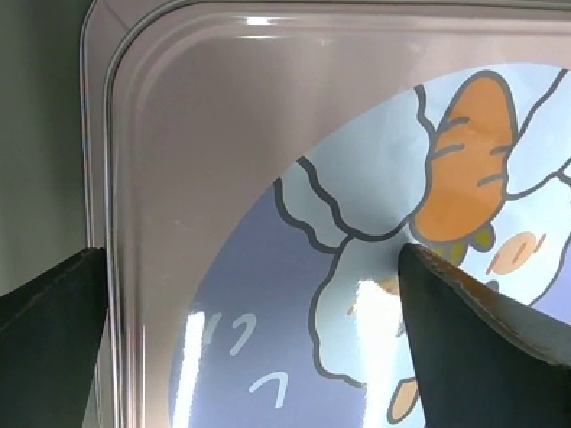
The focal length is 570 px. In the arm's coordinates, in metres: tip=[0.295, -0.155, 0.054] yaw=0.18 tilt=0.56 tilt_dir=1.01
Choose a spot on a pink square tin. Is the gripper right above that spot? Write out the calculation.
Pink square tin: pixel (288, 127)
Spot straight below the gripper: (252, 260)
Gap right in the image ≈ 0.002 m
Gap up in the image ≈ 0.041 m
Image right, in the arm's axes = (cos(yaw), sin(yaw)) = (cos(0.18), sin(0.18)) = (0.984, 0.179)
Image up, in the arm's axes = (-sin(yaw), cos(yaw)) = (-0.179, 0.984)
Move = gap right × image right + gap up × image up = 0.002 × (0.984, 0.179) + 0.041 × (-0.179, 0.984) = (-0.005, 0.041) m
Goal = tip + move = (0.295, -0.155) + (-0.005, 0.041) = (0.290, -0.114) m
Distance to move = √((-0.005)² + 0.041²) = 0.041 m
Lined up (within 0.02 m)? 0.041 ≥ 0.02, so no
